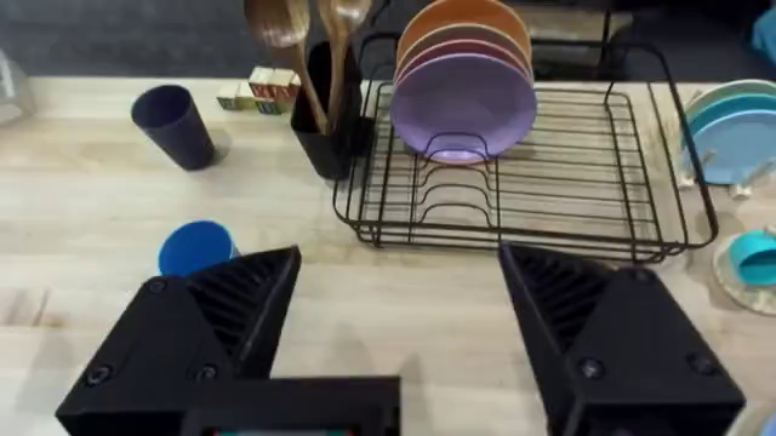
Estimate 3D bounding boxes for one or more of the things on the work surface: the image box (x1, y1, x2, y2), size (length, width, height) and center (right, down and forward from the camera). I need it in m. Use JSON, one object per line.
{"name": "dark purple cup", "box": [131, 85, 215, 171], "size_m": [0.080, 0.073, 0.102], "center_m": [-0.280, -0.114, 0.596]}

